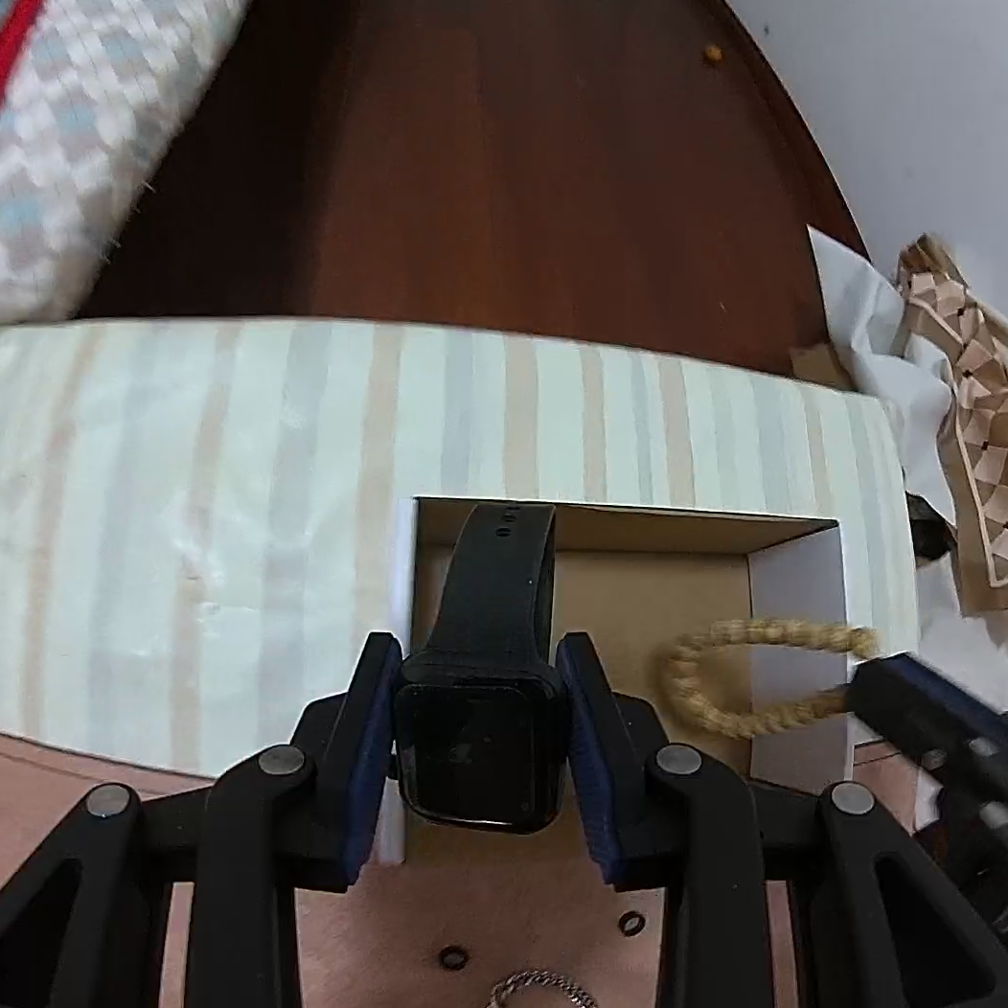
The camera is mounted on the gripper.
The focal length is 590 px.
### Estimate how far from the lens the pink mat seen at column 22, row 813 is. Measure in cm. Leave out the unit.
19

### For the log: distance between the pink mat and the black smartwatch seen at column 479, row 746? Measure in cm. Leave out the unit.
26

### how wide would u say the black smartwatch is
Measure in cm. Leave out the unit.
3

